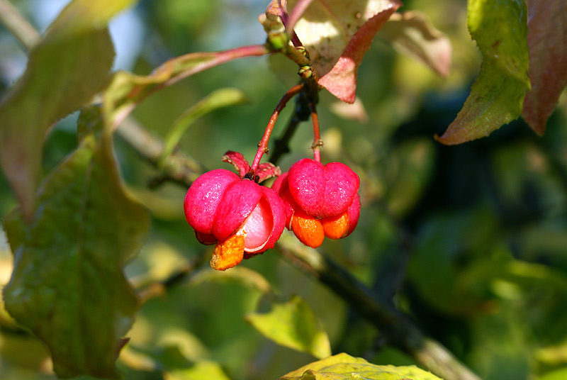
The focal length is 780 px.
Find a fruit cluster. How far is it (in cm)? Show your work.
Pixel: (271, 207)
Endpoints: (186, 218), (358, 196)
Size in the image = √((358 - 186)² + (218 - 196)²) = 173 px
Real size ≈ 2.3 cm
Depth = focal length × real size / size in the image = 780 × 2.3 / 173 = 10.4 cm
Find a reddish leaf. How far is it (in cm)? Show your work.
Pixel: (354, 59)
Endpoints: (333, 94), (393, 6)
Size in the image = √((393 - 333)² + (94 - 6)²) = 107 px
Real size ≈ 1.4 cm
Depth = focal length × real size / size in the image = 780 × 1.4 / 107 = 10.2 cm
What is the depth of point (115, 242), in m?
0.098
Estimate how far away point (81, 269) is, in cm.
9.9
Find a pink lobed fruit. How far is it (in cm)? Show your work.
Pixel: (233, 216)
Endpoints: (189, 187), (275, 242)
Size in the image = √((275 - 189)² + (242 - 187)²) = 102 px
Real size ≈ 1.3 cm
Depth = focal length × real size / size in the image = 780 × 1.3 / 102 = 9.9 cm
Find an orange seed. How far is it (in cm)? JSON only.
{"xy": [228, 253], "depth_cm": 10.2}
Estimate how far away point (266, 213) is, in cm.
10.4
